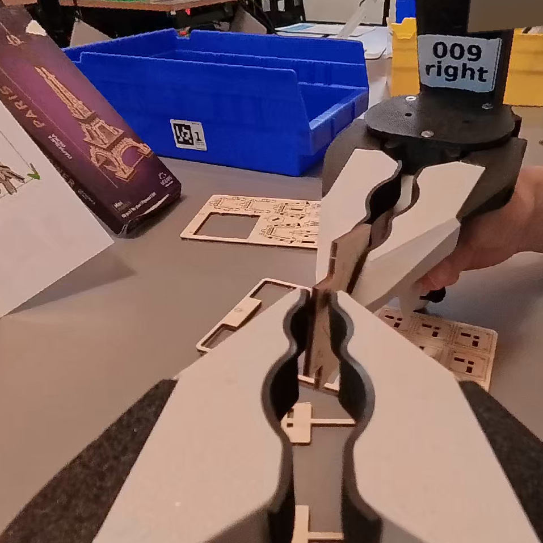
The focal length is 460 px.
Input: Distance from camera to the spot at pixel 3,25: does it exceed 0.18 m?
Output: yes
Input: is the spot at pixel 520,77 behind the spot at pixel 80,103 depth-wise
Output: yes
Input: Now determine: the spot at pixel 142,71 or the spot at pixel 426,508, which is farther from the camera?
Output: the spot at pixel 142,71
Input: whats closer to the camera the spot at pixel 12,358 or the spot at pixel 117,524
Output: the spot at pixel 117,524
